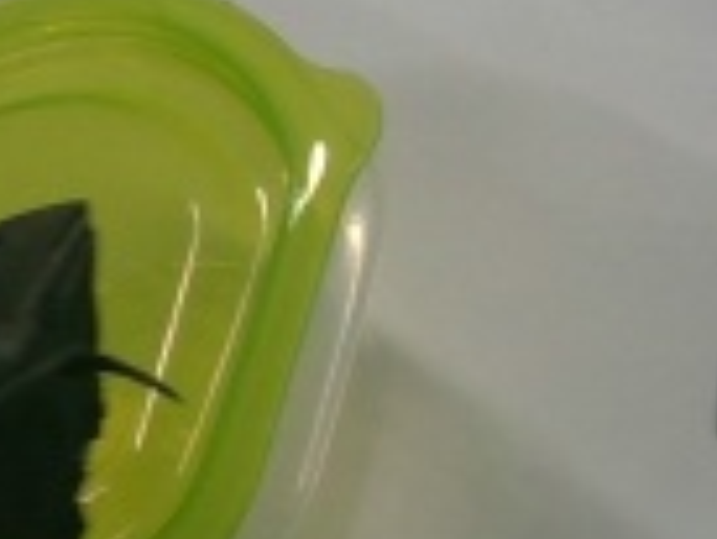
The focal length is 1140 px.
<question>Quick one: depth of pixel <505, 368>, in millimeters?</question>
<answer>187 mm.</answer>
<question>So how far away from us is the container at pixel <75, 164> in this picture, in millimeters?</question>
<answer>167 mm.</answer>
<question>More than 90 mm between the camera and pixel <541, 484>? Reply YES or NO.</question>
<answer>YES.</answer>
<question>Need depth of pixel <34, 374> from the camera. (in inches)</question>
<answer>3.1 in.</answer>
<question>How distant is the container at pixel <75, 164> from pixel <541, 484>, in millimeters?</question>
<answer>86 mm.</answer>
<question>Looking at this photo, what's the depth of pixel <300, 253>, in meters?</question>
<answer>0.149 m.</answer>
